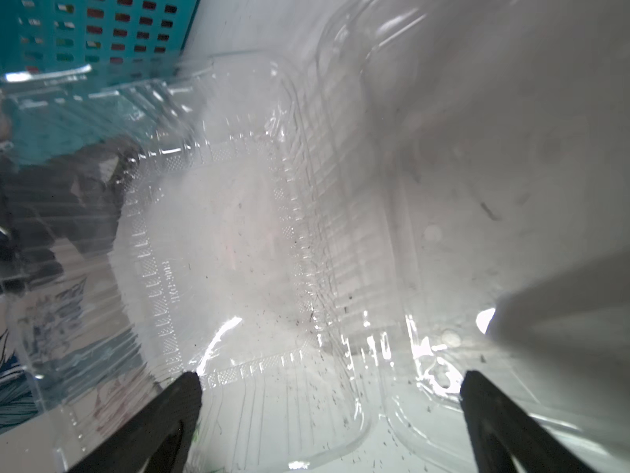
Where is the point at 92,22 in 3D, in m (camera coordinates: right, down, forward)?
(-0.139, -0.125, 0.174)

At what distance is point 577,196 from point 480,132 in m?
0.035

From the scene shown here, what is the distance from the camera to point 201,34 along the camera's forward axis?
198 mm

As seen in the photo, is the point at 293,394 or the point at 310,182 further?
the point at 293,394

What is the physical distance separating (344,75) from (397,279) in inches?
3.75

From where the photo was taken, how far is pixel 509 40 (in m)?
0.082

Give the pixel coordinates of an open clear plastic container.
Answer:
[241,246]

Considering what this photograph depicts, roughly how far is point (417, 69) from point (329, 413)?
0.199 meters

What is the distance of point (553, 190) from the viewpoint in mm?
82

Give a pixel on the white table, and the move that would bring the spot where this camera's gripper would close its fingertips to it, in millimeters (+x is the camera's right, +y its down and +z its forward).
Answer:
(232, 25), offset (-59, -177, 78)

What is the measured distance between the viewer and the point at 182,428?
88mm

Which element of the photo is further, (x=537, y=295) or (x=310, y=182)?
(x=310, y=182)

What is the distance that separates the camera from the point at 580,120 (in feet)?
0.243

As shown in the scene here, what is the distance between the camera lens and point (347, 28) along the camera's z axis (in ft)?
0.392

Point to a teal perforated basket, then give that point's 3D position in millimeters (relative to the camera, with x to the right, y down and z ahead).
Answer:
(77,32), at (-150, -120, 176)

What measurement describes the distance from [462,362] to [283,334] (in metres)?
0.130

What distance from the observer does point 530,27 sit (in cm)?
7.7

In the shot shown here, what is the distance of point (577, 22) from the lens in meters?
0.071

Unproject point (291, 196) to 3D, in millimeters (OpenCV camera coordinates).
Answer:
(-14, -23, 168)

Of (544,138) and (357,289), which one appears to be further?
(357,289)
